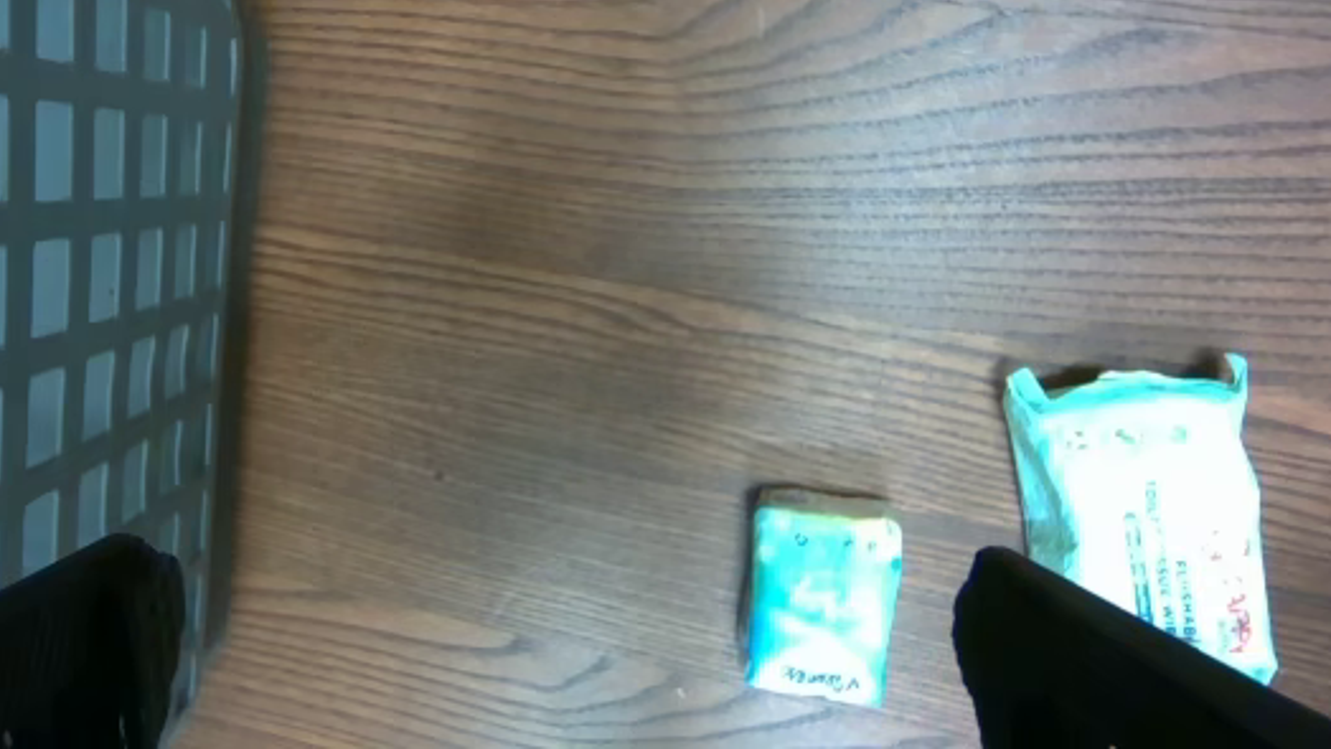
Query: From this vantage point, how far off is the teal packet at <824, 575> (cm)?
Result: I'd estimate 30.5 cm.
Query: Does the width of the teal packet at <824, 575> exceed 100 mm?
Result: no
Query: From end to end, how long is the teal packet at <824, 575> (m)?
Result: Best guess, 0.076 m.
